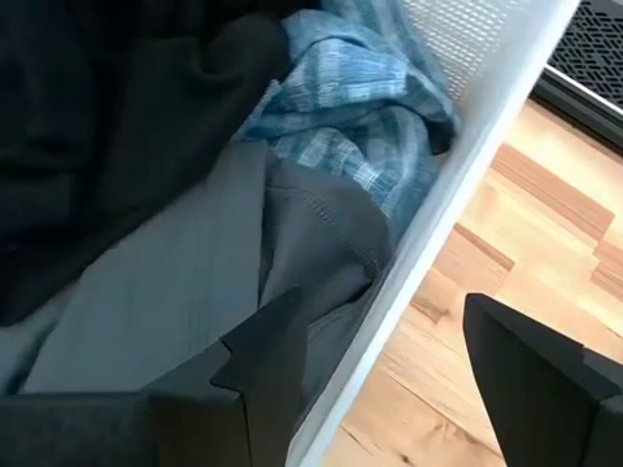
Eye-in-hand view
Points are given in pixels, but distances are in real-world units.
The estimated distance from pixel (301, 356) to pixel (609, 323) is 0.312 m.
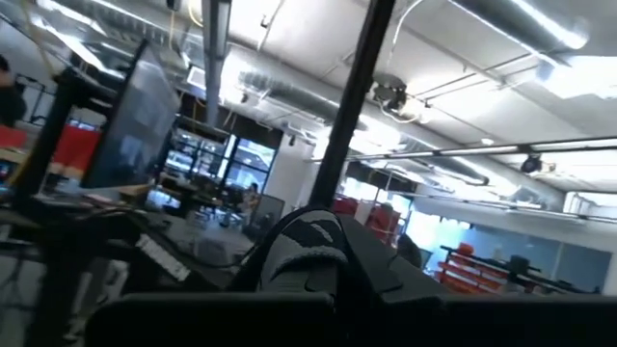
The estimated distance from pixel (48, 200) to pixel (330, 265) is 1.042 m.
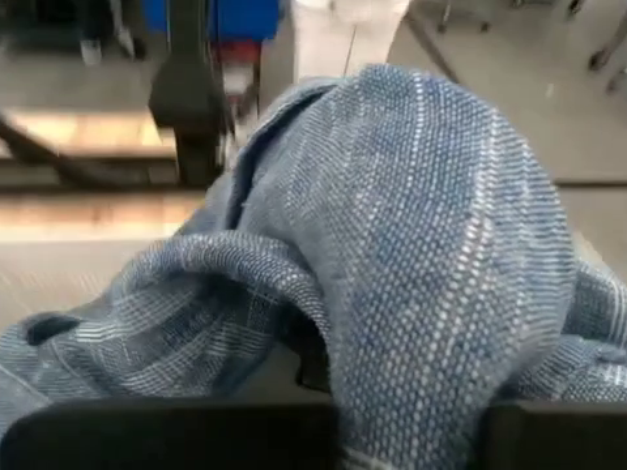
The estimated distance from the knit fabric seen at (440, 248) to pixel (48, 73) is 2.493 m.
